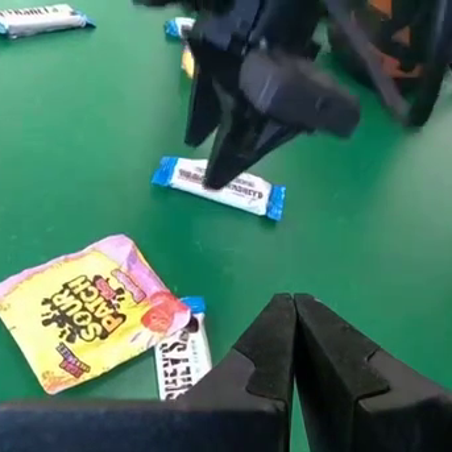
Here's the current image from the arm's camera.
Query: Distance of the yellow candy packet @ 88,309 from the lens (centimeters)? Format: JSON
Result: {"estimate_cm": 22}
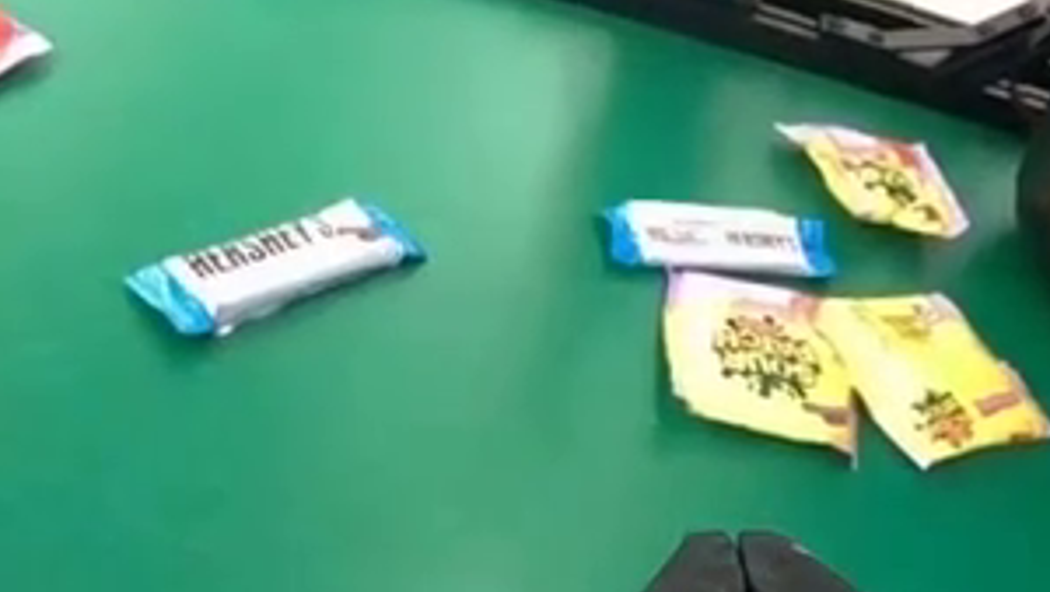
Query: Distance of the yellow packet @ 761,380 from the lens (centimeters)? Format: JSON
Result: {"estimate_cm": 39}
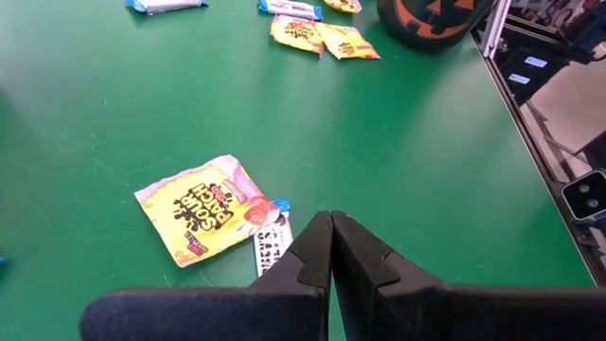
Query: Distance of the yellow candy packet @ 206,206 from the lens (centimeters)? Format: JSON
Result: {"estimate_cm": 22}
